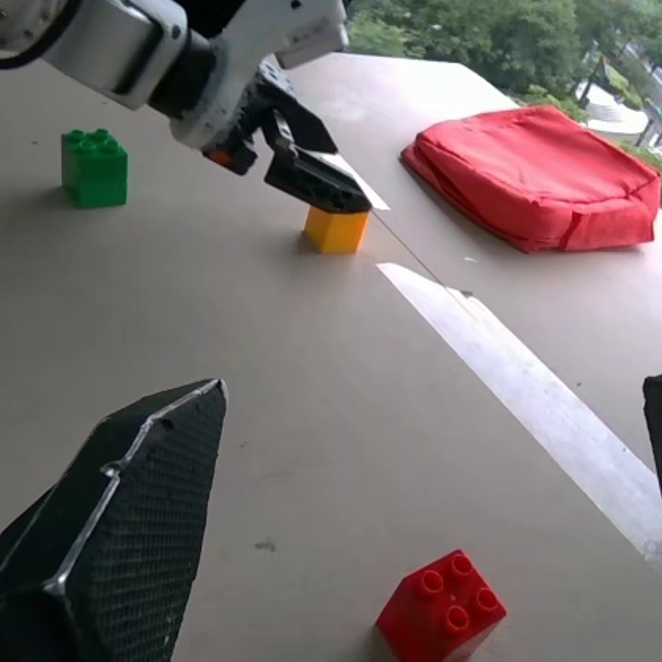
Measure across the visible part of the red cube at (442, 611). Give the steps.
Physical size ≈ 4.6 cm
Edges: (392, 649), (484, 580)
Apparent size = sqrt((484 - 392)^2 + (649 - 580)^2) = 115 px
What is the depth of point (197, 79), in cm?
34.3
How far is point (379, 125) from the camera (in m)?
0.637
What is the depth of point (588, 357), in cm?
42.4
